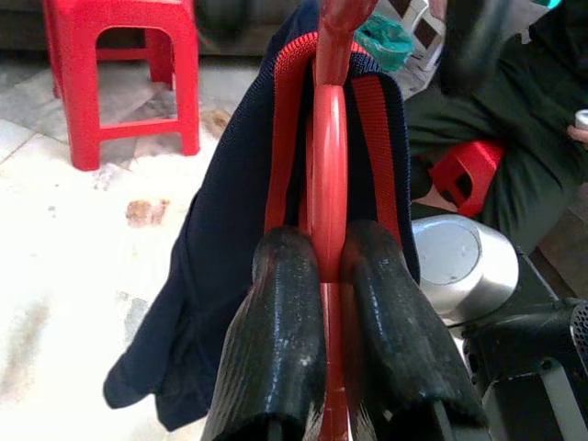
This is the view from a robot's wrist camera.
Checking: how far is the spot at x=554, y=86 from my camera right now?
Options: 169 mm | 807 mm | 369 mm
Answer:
807 mm
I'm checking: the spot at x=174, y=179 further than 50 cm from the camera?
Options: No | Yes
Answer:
Yes
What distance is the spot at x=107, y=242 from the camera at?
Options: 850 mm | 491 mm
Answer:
850 mm
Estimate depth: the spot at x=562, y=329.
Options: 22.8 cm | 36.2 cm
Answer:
22.8 cm
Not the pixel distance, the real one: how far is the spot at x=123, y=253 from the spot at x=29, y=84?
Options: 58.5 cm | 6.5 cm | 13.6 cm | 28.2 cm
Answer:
58.5 cm
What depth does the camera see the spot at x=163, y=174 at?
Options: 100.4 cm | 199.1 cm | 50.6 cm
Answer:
100.4 cm
